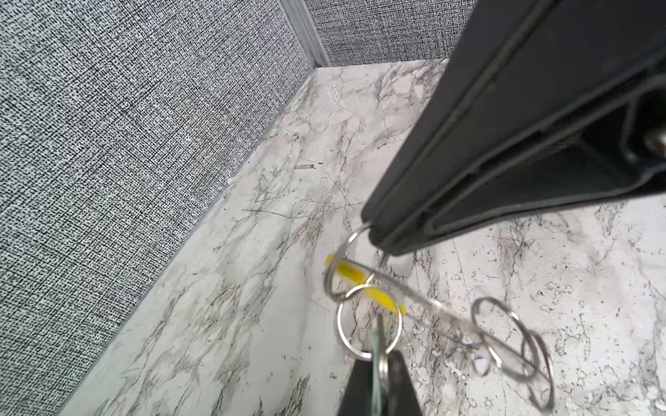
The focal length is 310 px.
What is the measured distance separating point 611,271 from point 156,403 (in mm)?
522

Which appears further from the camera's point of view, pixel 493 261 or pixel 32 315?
pixel 32 315

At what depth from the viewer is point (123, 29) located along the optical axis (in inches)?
19.77

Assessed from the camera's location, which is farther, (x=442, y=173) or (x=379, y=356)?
(x=379, y=356)

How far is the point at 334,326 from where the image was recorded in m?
0.364

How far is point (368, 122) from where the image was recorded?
0.556 meters

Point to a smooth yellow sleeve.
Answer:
(354,274)

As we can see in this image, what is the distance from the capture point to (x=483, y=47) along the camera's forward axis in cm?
5.6

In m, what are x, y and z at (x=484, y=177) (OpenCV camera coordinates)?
(0.032, -0.006, 0.062)

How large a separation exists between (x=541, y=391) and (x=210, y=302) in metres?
0.408

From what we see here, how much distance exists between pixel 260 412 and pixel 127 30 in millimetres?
529

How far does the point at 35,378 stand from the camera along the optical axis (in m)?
0.484

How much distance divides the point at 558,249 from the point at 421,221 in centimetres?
31.8

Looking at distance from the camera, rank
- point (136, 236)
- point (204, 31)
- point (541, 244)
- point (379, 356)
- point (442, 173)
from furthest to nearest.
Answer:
point (204, 31), point (136, 236), point (541, 244), point (379, 356), point (442, 173)

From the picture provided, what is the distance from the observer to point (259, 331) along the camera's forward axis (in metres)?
0.408

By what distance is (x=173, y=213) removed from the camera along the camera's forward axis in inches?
23.33

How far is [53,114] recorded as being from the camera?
460mm

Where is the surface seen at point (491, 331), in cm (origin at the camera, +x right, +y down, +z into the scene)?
(15.6, 11.2, 29.2)
